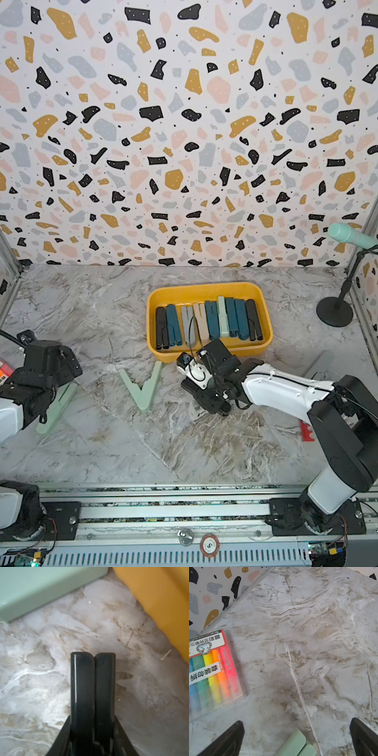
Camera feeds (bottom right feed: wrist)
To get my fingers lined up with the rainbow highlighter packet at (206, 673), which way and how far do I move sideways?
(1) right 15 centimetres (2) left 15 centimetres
2
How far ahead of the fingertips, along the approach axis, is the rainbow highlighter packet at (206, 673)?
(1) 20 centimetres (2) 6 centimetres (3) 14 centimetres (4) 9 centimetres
4
